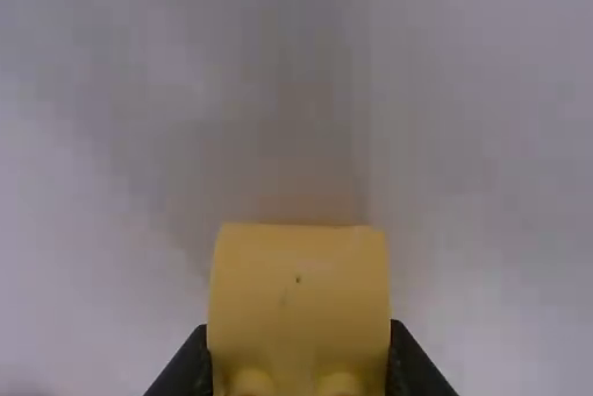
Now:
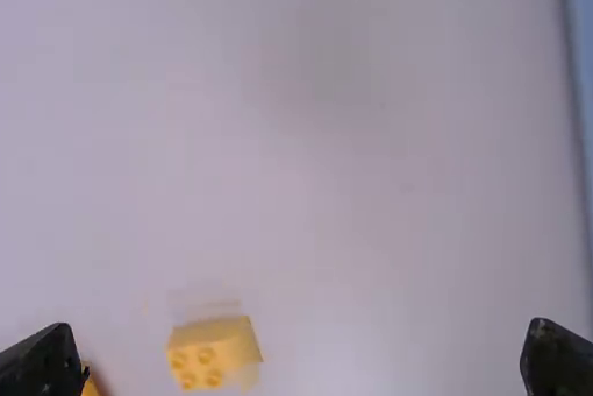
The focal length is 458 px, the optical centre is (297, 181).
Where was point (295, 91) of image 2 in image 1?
out of view
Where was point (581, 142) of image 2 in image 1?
out of view
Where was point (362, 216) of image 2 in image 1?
out of view
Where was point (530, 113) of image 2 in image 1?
out of view
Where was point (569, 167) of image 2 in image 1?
out of view
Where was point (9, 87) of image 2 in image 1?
out of view
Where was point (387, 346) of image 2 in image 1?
out of view
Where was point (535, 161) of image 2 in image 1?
out of view
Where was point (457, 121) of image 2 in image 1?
out of view
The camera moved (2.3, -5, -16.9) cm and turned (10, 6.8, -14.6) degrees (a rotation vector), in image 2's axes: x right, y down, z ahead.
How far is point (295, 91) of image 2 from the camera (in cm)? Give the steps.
Same point in image 1: out of view, so can't triangulate
Depth ≈ 22.1 cm
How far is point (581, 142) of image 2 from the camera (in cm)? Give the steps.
Same point in image 1: out of view, so can't triangulate
Depth ≈ 22.0 cm
